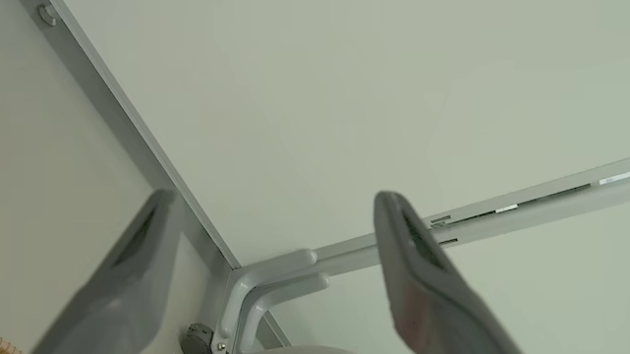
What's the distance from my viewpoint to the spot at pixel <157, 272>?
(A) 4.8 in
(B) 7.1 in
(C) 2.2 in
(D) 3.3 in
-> D
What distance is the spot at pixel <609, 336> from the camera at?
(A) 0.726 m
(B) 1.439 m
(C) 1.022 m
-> C
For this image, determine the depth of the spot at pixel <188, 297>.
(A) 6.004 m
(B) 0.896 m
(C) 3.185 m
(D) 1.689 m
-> B
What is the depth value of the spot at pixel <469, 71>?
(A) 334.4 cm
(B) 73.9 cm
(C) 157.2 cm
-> B
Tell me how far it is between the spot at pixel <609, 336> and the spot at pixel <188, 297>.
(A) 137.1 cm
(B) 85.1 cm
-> B
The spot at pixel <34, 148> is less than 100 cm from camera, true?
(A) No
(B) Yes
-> B
